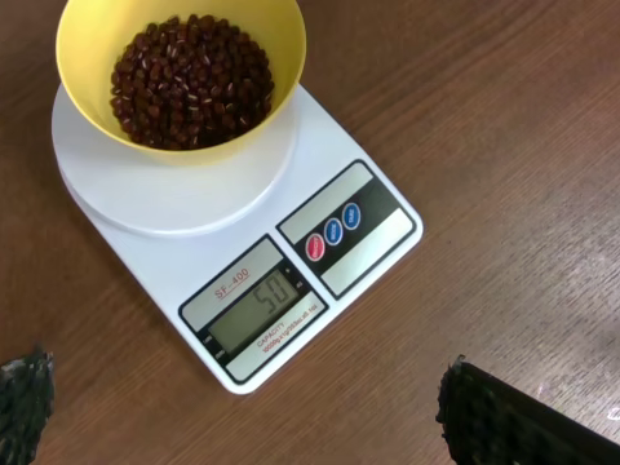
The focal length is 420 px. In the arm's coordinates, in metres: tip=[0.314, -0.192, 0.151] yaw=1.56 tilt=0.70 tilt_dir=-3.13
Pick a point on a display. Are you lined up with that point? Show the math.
Display: at (256, 310)
Going straight down, the gripper lands at: (256, 357)
Offset right in the image ≈ 0.000 m
Offset up in the image ≈ 0.026 m
Image right, in the arm's axes = (cos(yaw), sin(yaw)) = (cos(1.56), sin(1.56)) = (0.011, 1.000)
Image up, in the arm's axes = (-sin(yaw), cos(yaw)) = (-1.000, 0.011)
Move = offset right * image right + offset up * image up = 0.000 * (0.011, 1.000) + 0.026 * (-1.000, 0.011) = (-0.026, 0.000) m
New position = tip + move = (0.314, -0.192) + (-0.026, 0.000) = (0.288, -0.192) m
Distance to move = sqrt((-0.026)^2 + 0.000^2) = 0.026 m
Lined up (within 0.02 m)? 0.026 >= 0.02, so no
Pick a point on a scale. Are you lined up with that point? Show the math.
Scale: at (164, 208)
Going straight down, the gripper lands at: (256, 357)
Offset right in the image ≈ -0.051 m
Offset up in the image ≈ 0.079 m
Image right, in the arm's axes = (cos(yaw), sin(yaw)) = (cos(1.56), sin(1.56)) = (0.011, 1.000)
Image up, in the arm's axes = (-sin(yaw), cos(yaw)) = (-1.000, 0.011)
Move = offset right * image right + offset up * image up = -0.051 * (0.011, 1.000) + 0.079 * (-1.000, 0.011) = (-0.080, -0.050) m
New position = tip + move = (0.314, -0.192) + (-0.080, -0.050) = (0.234, -0.242) m
Distance to move = sqrt((-0.080)^2 + (-0.050)^2) = 0.094 m
Lined up (within 0.02 m)? 0.094 >= 0.02, so no
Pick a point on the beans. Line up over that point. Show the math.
Beans: at (191, 80)
Going straight down, the gripper lands at: (256, 357)
Offset right in the image ≈ -0.036 m
Offset up in the image ≈ 0.148 m
Image right, in the arm's axes = (cos(yaw), sin(yaw)) = (cos(1.56), sin(1.56)) = (0.011, 1.000)
Image up, in the arm's axes = (-sin(yaw), cos(yaw)) = (-1.000, 0.011)
Move = offset right * image right + offset up * image up = -0.036 * (0.011, 1.000) + 0.148 * (-1.000, 0.011) = (-0.148, -0.034) m
New position = tip + move = (0.314, -0.192) + (-0.148, -0.034) = (0.166, -0.226) m
Distance to move = sqrt((-0.148)^2 + (-0.034)^2) = 0.152 m
Lined up already (within 0.02 m)? 0.152 >= 0.02, so no
